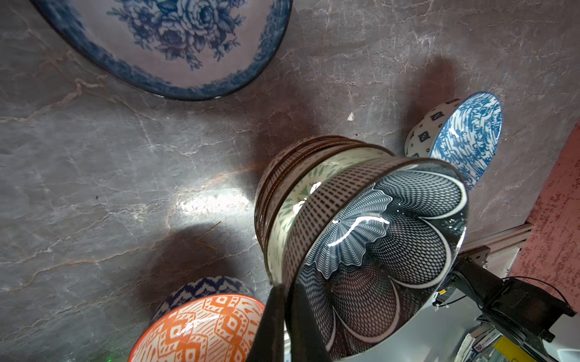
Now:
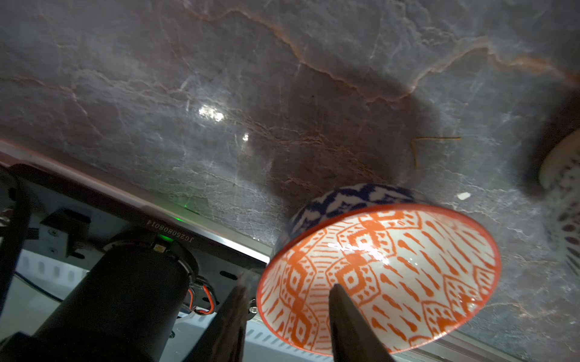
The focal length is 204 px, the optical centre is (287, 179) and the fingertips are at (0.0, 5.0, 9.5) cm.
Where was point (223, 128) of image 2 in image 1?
[82, 315]
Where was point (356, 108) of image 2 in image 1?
[149, 253]
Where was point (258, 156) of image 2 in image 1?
[118, 309]
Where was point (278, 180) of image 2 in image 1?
[142, 309]
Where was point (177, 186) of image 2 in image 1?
[82, 359]
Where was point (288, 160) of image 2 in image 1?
[137, 297]
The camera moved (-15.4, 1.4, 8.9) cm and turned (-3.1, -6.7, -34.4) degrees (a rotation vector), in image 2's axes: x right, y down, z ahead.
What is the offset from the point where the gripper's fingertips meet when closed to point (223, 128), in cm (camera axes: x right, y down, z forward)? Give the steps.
In image 1: (82, 315)
Lens distortion: small
With the camera's turn undone = (82, 315) rotated by (3.1, 6.7, 34.4) degrees = (96, 172)
Disparity in x = 96 - 223 = -127 px
Pixels from centre = 96 - 287 = -191 px
Depth = (focal length * move right - pixels from centre * move ahead) / disparity = (204 * (-15.4) - (-191) * 8.9) / (-127) = (-3141.6 - (-1699.9)) / (-127) = -1441.7 / (-127) = 11.4 cm
Right of the camera ~ -3.5 cm
Down from the camera ~ -2.6 cm
From the fingertips = (right, down, depth) - fingertips = (-3.5, -2.6, 11.4) - (0.0, 5.0, 9.5) = (-3.5, -7.6, 1.9) cm
Would the fingertips close on that exact spot? no
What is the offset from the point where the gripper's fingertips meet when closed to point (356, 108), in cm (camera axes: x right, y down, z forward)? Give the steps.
In image 1: (149, 253)
Lens distortion: small
With the camera's turn undone = (149, 253) rotated by (3.1, 6.7, 34.4) degrees = (168, 160)
Disparity in x = 168 - 356 = -188 px
Pixels from centre = 168 - 287 = -119 px
Depth = (focal length * move right - pixels from centre * move ahead) / disparity = (204 * (-15.4) - (-119) * 8.9) / (-188) = (-3141.6 - (-1059.1)) / (-188) = -2082.5 / (-188) = 11.1 cm
Right of the camera ~ 3.8 cm
Down from the camera ~ -3.6 cm
From the fingertips = (right, down, depth) - fingertips = (3.8, -3.6, 11.1) - (0.0, 5.0, 9.5) = (3.8, -8.6, 1.6) cm
Would the fingertips close on that exact spot? no
